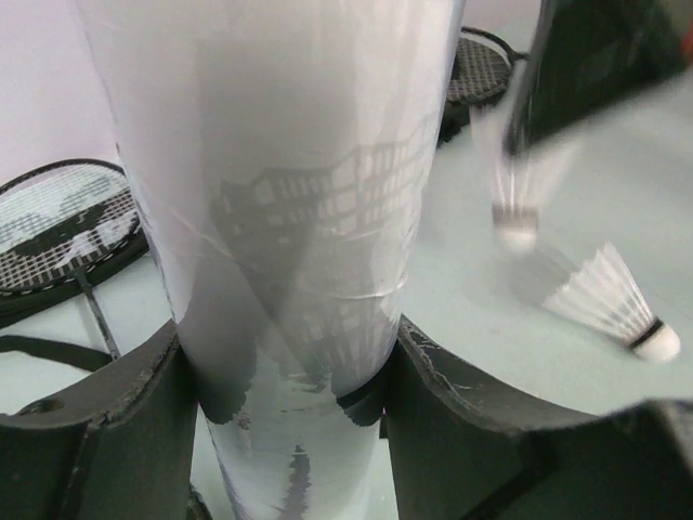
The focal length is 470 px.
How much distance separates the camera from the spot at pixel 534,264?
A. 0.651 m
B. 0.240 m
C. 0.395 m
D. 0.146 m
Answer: C.
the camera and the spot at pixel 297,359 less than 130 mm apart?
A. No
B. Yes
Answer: B.
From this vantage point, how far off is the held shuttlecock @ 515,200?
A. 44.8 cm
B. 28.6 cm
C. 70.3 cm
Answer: A.
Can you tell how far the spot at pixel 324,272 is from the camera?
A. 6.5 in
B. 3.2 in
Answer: B.
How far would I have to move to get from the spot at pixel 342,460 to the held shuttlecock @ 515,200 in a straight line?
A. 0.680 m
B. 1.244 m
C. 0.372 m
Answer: C.
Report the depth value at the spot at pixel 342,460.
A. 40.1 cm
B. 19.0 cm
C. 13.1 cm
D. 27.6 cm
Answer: C.
